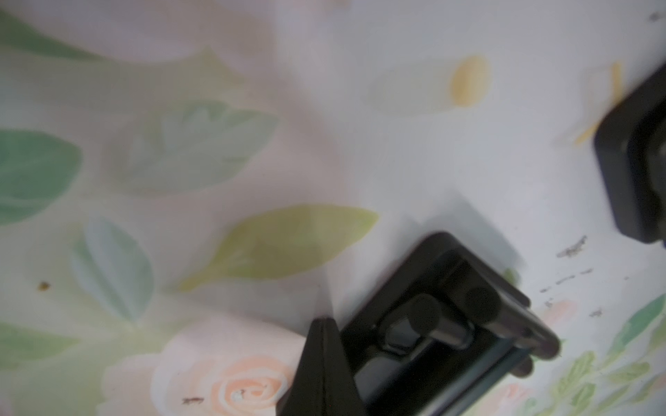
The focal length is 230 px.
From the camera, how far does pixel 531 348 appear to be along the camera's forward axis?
0.08 m

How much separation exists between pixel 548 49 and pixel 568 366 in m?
0.21

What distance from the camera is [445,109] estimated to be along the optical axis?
7.3 cm

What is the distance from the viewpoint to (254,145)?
0.07m

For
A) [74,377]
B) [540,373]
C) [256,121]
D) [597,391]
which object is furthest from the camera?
[597,391]

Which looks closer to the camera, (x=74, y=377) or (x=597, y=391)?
(x=74, y=377)

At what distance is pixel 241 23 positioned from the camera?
0.05 m

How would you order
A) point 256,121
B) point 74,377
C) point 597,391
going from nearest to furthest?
point 256,121 → point 74,377 → point 597,391

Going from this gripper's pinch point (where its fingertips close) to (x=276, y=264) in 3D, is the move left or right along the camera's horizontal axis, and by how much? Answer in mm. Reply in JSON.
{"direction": "left", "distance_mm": 17}

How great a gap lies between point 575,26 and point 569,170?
0.160 ft

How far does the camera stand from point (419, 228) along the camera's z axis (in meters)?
0.09

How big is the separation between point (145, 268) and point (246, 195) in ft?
0.13

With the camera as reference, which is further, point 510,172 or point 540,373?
point 540,373

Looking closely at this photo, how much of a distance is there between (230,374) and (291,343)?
0.03 m

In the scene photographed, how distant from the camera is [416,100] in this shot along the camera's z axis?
0.07 m

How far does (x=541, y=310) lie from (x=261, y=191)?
16.3 cm

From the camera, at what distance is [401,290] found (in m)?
0.09

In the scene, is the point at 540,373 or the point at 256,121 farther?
the point at 540,373

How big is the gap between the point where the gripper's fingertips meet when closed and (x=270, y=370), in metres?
0.03

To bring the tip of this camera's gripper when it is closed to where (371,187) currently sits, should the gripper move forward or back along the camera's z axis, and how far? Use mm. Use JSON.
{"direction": "back", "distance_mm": 18}

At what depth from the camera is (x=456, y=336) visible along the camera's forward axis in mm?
76

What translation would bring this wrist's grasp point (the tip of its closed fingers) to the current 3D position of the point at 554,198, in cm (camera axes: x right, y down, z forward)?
(9.5, -5.1, 0.2)

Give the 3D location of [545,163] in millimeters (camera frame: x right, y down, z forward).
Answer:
(84, -13, 89)

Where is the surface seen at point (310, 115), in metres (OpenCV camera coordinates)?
(-0.004, -0.022, 0.065)

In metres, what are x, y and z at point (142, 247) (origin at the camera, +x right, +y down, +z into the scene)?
(-0.055, 0.013, 0.070)

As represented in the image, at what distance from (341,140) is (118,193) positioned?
2.47 inches

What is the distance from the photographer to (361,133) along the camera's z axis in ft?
0.23
